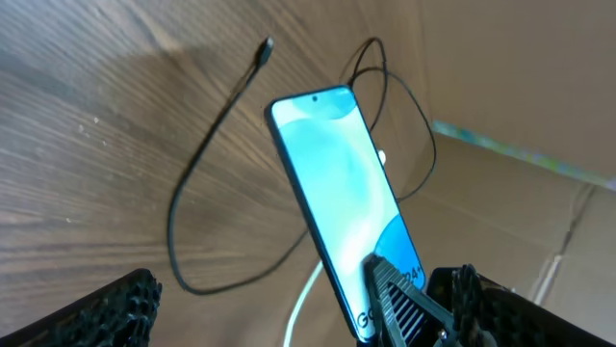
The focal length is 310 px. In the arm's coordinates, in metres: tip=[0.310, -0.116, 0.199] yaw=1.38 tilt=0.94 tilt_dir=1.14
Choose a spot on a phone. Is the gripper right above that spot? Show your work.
Phone: at (325, 147)
Where the gripper would land: (43, 102)
Error right in the image ≈ 0.099 m
Error up in the image ≈ -0.025 m
Image right, in the arm's axes = (cos(yaw), sin(yaw)) = (cos(1.38), sin(1.38)) = (0.190, 0.982)
Image up, in the arm's axes = (-sin(yaw), cos(yaw)) = (-0.982, 0.190)
Move = error right × image right + error up × image up = 0.099 × (0.190, 0.982) + (-0.025) × (-0.982, 0.190) = (0.043, 0.092) m
Goal = tip + move = (0.310, -0.116) + (0.043, 0.092) = (0.353, -0.024) m
Distance to move = √(0.043² + 0.092²) = 0.102 m
Lined up (within 0.02 m)? 0.102 ≥ 0.02, so no
